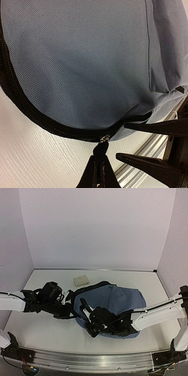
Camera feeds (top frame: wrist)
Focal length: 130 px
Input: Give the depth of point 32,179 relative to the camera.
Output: 0.164 meters
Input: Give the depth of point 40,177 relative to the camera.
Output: 0.171 meters
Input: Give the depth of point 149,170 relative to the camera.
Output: 0.118 meters
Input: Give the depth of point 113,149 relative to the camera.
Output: 0.254 meters
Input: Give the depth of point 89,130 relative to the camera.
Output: 0.119 meters
